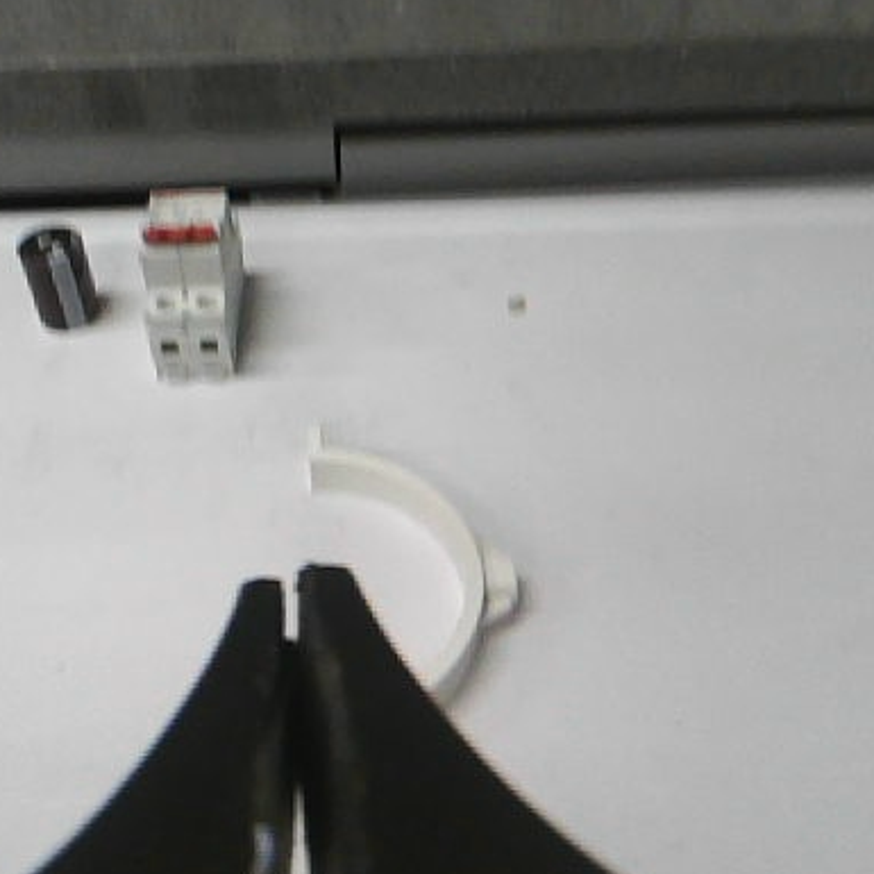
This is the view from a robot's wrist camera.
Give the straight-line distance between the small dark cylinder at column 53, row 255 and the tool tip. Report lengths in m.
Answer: 0.408 meters
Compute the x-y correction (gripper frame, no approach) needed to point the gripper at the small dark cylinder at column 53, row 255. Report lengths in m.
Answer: 0.110 meters to the left, 0.063 meters down
